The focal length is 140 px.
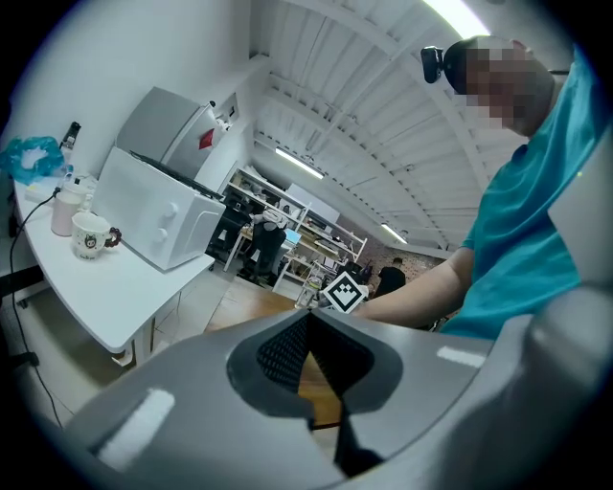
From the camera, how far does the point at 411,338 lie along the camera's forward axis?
56 mm
